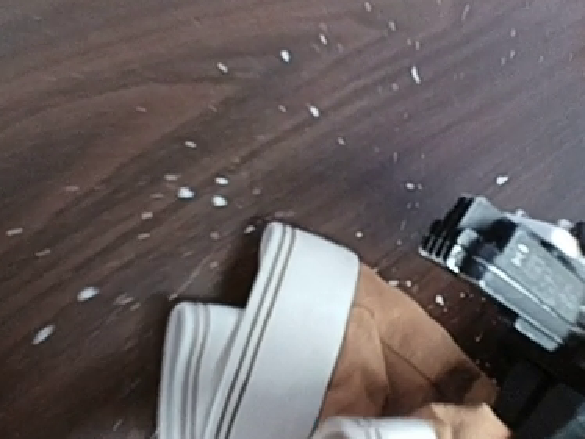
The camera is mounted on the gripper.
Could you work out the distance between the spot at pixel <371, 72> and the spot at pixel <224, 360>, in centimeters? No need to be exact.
14 centimeters.

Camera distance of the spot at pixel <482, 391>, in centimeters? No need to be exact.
21 centimeters.

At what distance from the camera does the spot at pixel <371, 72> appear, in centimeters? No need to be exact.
22 centimeters.

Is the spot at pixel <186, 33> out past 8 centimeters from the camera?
Yes.

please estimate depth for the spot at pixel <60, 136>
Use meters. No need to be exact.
0.16 meters.

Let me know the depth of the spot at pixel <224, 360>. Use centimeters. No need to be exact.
16 centimeters.

